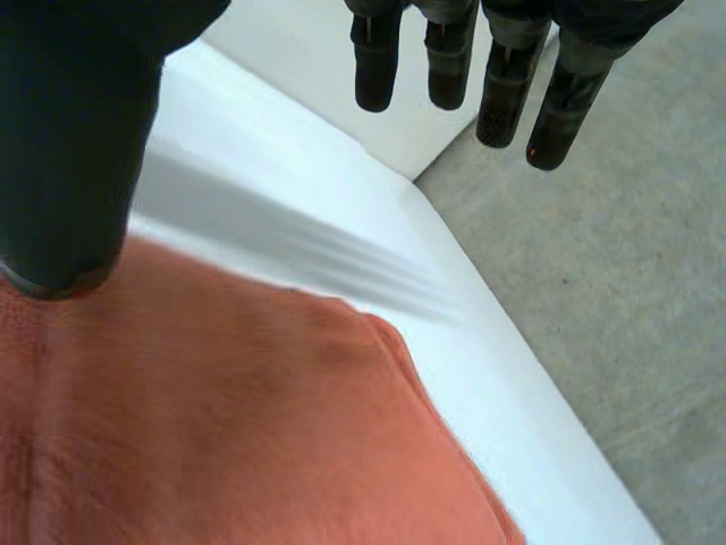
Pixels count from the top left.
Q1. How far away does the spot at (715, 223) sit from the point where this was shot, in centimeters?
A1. 55.0 centimeters

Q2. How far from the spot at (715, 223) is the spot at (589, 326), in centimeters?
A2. 19.6 centimeters

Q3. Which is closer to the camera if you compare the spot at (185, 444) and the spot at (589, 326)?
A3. the spot at (185, 444)

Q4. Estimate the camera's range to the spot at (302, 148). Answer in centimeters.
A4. 55.9 centimeters

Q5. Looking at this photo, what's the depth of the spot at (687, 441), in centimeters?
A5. 51.4 centimeters

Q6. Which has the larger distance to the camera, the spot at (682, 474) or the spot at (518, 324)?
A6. the spot at (518, 324)

